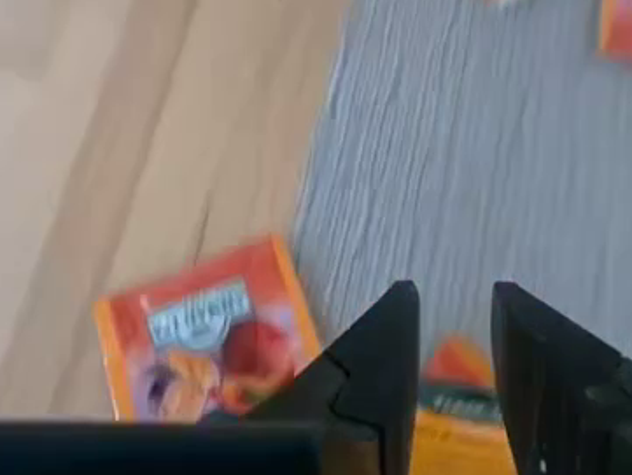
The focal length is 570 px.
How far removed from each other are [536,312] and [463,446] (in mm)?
67

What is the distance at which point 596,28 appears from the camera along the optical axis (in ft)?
0.62

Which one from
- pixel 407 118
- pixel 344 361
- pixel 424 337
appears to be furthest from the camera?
pixel 407 118

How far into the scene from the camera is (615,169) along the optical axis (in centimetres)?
17.3

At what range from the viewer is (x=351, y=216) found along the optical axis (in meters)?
0.18

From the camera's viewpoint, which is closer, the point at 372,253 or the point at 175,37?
the point at 372,253

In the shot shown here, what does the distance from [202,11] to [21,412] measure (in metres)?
0.14

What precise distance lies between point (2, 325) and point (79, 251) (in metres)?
0.03

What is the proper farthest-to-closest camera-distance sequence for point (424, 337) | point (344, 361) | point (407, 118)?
point (407, 118) > point (424, 337) > point (344, 361)

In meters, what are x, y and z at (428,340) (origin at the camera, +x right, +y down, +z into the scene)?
(0.032, 0.030, 0.163)

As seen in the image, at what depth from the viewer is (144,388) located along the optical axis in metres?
0.17

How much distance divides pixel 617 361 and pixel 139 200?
0.15 m

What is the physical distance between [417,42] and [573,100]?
0.06m

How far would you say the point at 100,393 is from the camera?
0.17 metres

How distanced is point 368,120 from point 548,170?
0.06 m

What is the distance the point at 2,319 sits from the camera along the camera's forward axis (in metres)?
0.18

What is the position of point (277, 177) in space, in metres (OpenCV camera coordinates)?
(-0.011, -0.019, 0.184)

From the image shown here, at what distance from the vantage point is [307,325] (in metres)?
0.17

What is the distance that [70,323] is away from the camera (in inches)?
6.88

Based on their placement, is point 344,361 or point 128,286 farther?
point 128,286

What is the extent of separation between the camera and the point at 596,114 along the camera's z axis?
0.18m

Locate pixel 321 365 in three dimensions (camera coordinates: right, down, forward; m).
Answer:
(0.001, 0.016, 0.074)

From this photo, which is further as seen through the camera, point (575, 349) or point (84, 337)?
point (84, 337)
